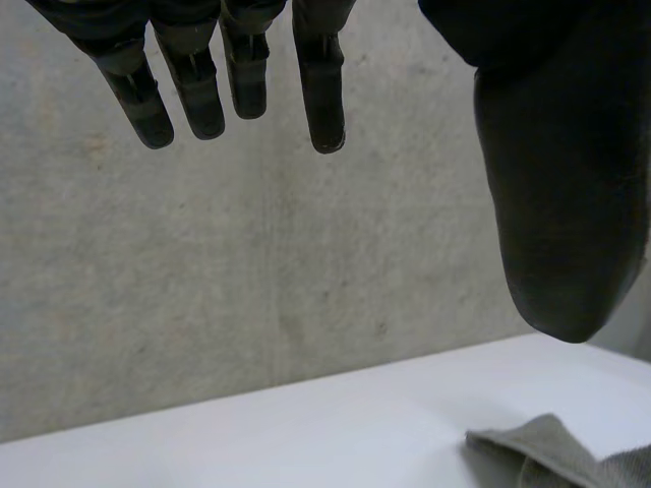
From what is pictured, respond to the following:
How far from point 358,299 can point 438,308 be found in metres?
0.188

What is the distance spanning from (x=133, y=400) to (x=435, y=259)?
0.588 m

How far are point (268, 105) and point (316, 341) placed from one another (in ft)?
1.349

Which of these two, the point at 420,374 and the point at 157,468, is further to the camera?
the point at 420,374

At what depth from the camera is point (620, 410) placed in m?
0.556

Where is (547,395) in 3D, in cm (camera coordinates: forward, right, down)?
(61.0, 34.1, 22.9)

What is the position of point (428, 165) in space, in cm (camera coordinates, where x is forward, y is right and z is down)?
(77.7, 19.9, -16.0)

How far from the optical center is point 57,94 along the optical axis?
53.4 cm

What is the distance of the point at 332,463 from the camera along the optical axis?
0.471 meters

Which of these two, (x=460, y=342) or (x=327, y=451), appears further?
(x=460, y=342)

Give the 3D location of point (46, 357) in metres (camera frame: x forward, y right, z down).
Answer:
(0.552, -0.391, 0.154)

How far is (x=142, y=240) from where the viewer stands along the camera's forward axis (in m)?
0.589

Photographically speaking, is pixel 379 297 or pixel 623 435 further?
pixel 379 297

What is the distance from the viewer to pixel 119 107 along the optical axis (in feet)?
1.849

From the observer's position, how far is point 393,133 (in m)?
0.740

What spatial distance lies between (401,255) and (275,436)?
0.397 meters

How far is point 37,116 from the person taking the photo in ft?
1.732

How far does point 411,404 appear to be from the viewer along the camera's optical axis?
60.5 centimetres

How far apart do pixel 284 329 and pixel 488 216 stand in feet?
1.618

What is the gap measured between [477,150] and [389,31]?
0.296m

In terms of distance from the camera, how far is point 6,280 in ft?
1.733
